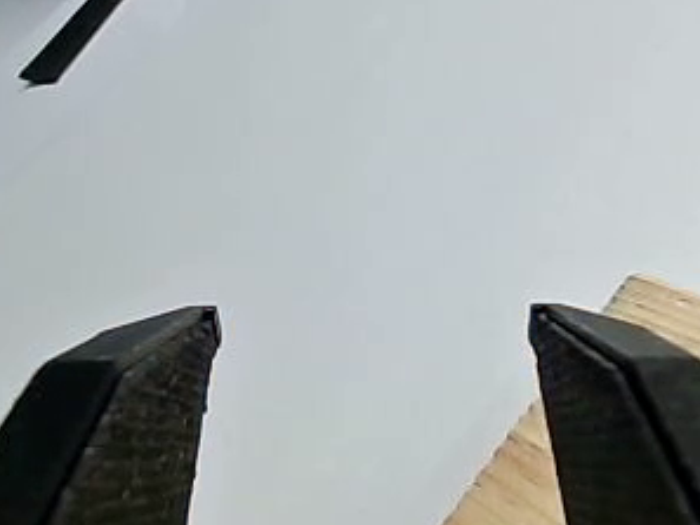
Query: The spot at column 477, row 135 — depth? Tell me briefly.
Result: 11.1 in.
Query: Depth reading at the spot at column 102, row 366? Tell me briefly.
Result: 2.9 in, roughly.
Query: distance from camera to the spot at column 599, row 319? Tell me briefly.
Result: Somewhere near 3.5 in.
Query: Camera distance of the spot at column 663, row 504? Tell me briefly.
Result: Roughly 2.4 in.
